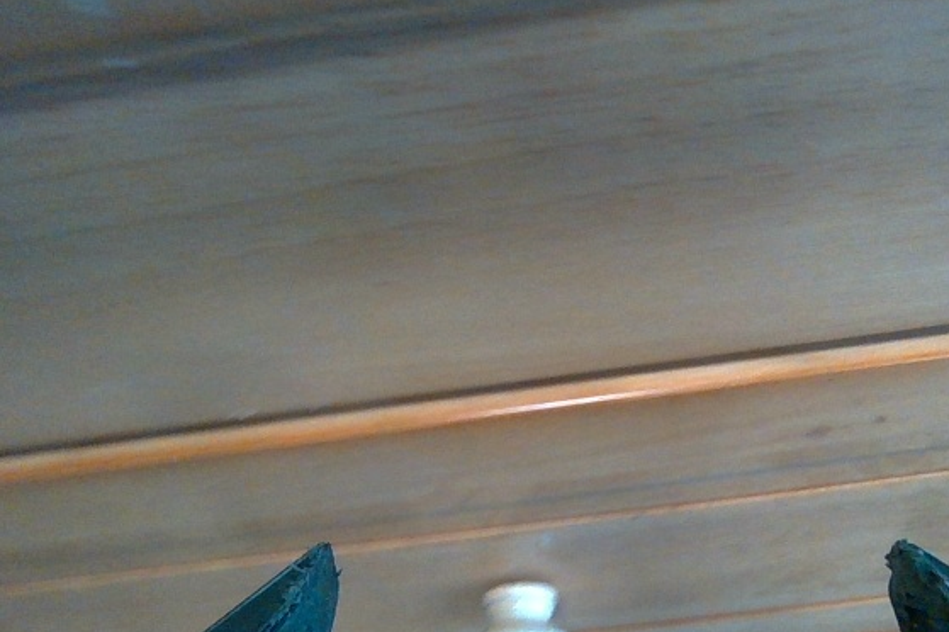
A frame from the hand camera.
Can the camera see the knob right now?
Yes.
